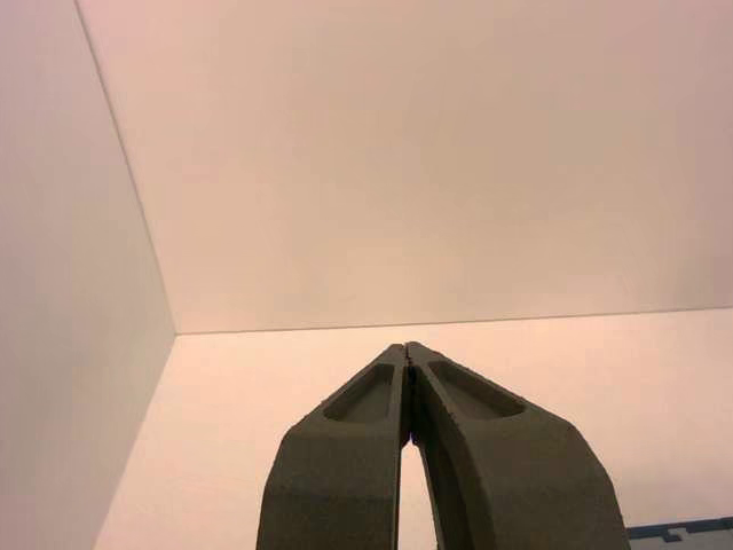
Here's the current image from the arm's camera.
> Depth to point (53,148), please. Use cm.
47.2 centimeters
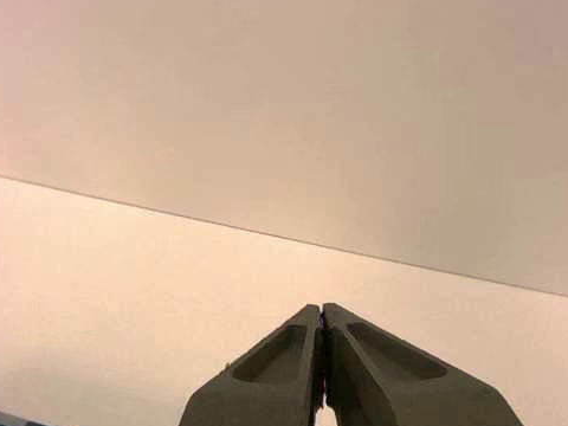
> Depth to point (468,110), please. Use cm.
52.7 centimeters
